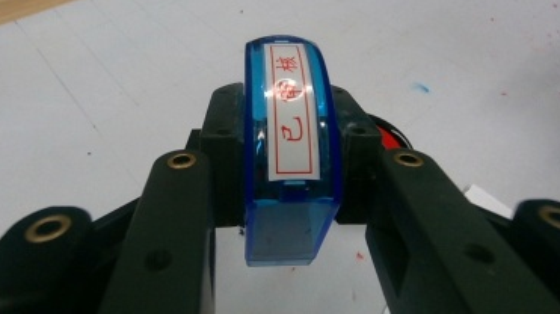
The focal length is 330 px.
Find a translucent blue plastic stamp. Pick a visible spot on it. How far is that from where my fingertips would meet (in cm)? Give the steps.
Where the fingertips would meet: at (275, 118), depth ≈ 10.8 cm
Translucent blue plastic stamp: at (293, 151), depth ≈ 8.5 cm
Forward = object depth - fingertip depth = 8.5 - 10.8 = -2.3 cm
Right of the fingertips ≈ 0.4 cm
Down from the fingertips ≈ 0.9 cm
Straight-line distance = √(forward² + right² + down²) = √((-2.3)² + 0.4² + 0.9²) = 2.5 cm
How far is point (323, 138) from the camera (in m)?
0.09
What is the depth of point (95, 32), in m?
0.27
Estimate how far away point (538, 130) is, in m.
0.22
